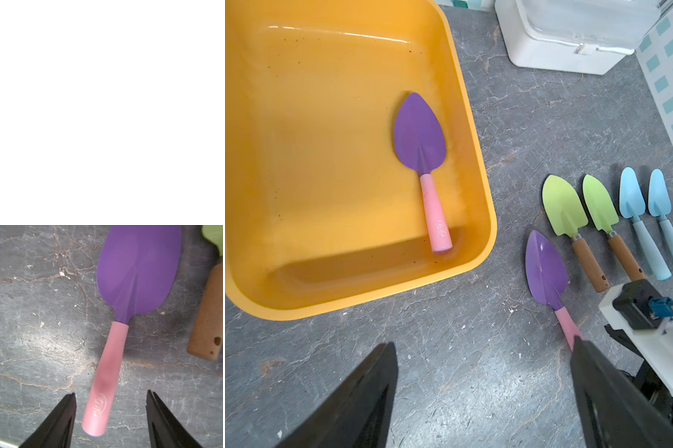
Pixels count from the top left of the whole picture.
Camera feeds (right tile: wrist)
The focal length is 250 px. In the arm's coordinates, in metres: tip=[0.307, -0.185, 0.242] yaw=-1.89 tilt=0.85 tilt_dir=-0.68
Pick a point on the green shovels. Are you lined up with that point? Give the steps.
Green shovels: at (564, 208)
Where the gripper would land if it went straight down: (409, 320)
Error right in the picture ≈ 0.243 m
Error up in the picture ≈ 0.161 m
Picture right, in the arm's axes = (cos(yaw), sin(yaw)) = (cos(-1.89), sin(-1.89)) = (-0.314, -0.949)
Picture up, in the arm's axes = (-sin(yaw), cos(yaw)) = (0.949, -0.314)
Move = error right × picture right + error up × picture up = 0.243 × (-0.314, -0.949) + 0.161 × (0.949, -0.314) = (0.076, -0.281) m
Goal = tip + move = (0.307, -0.185) + (0.076, -0.281) = (0.383, -0.466) m
Length of the move = √(0.076² + (-0.281)²) = 0.291 m
Lined up (within 0.02 m)? 0.291 ≥ 0.02, so no
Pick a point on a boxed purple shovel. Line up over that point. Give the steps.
Boxed purple shovel: at (421, 136)
Where the gripper would land if it went straight down: (409, 320)
Error right in the picture ≈ -0.004 m
Error up in the picture ≈ 0.227 m
Picture right, in the arm's axes = (cos(yaw), sin(yaw)) = (cos(-1.89), sin(-1.89)) = (-0.314, -0.949)
Picture up, in the arm's axes = (-sin(yaw), cos(yaw)) = (0.949, -0.314)
Move = error right × picture right + error up × picture up = -0.004 × (-0.314, -0.949) + 0.227 × (0.949, -0.314) = (0.217, -0.067) m
Goal = tip + move = (0.307, -0.185) + (0.217, -0.067) = (0.524, -0.252) m
Length of the move = √(0.217² + (-0.067)²) = 0.227 m
Lined up before moving (within 0.02 m)? 0.227 ≥ 0.02, so no
